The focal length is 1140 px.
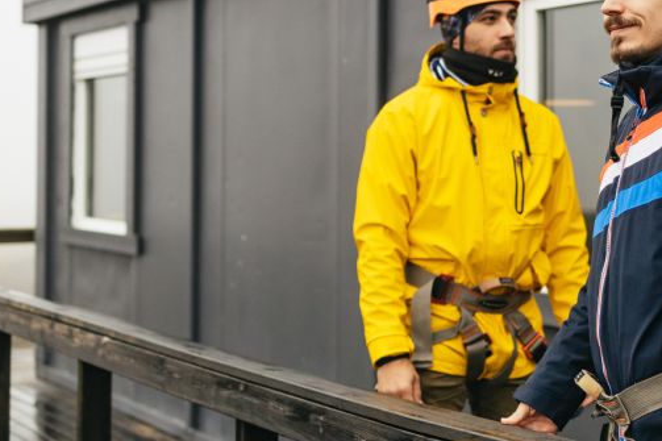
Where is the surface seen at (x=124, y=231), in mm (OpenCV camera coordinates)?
(-1337, 67, 7420)

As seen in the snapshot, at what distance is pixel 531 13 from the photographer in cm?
427

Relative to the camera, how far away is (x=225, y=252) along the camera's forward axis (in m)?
6.33

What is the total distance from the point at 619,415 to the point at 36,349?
22.6 ft

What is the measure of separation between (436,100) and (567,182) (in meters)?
0.46

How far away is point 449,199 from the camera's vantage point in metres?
2.94

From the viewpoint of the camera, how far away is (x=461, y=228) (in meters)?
2.95

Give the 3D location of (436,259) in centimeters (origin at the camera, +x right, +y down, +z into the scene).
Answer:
(27, 10, 298)

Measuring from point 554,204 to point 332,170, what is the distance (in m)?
2.30

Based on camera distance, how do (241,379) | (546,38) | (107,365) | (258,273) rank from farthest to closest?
(258,273), (546,38), (107,365), (241,379)

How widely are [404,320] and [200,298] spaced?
12.3 ft

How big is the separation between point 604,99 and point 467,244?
1.42 meters

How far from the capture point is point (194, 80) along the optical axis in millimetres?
6535

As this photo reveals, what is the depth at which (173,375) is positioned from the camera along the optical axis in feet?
10.3

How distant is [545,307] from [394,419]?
2.02 meters

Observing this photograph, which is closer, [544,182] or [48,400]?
[544,182]

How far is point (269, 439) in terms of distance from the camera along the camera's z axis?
2882 mm

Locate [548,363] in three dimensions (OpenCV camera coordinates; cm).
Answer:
(46, 31, 245)

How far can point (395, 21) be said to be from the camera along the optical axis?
4.98 m

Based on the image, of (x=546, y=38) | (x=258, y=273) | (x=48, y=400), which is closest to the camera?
(x=546, y=38)

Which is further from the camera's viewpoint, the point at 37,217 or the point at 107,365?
the point at 37,217

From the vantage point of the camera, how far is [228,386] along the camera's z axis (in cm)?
290

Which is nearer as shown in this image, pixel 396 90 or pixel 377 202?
pixel 377 202
